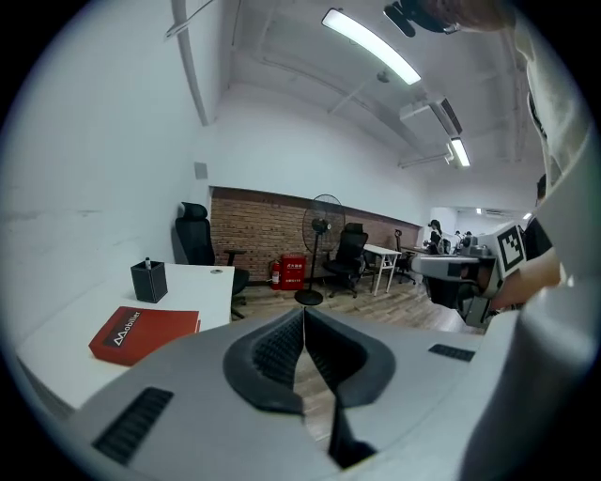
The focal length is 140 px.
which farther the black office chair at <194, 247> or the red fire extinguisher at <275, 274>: red fire extinguisher
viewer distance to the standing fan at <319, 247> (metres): 1.92
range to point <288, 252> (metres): 2.26
